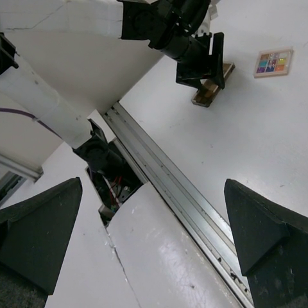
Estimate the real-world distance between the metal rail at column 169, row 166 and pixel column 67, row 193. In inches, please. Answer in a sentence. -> Going straight from the metal rail at column 169, row 166 to pixel column 67, row 193 covers 17.5in.
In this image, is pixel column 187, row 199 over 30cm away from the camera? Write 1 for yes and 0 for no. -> 1
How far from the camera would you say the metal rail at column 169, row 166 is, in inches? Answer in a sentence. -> The metal rail at column 169, row 166 sits 22.4in from the camera.
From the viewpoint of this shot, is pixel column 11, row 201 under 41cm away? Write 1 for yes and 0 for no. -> 0
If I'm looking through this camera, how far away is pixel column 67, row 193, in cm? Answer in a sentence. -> Relative to the camera, pixel column 67, row 193 sits at a depth of 13.0cm.
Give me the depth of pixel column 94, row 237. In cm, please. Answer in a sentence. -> Along the camera's viewing axis, pixel column 94, row 237 is 58.7cm out.
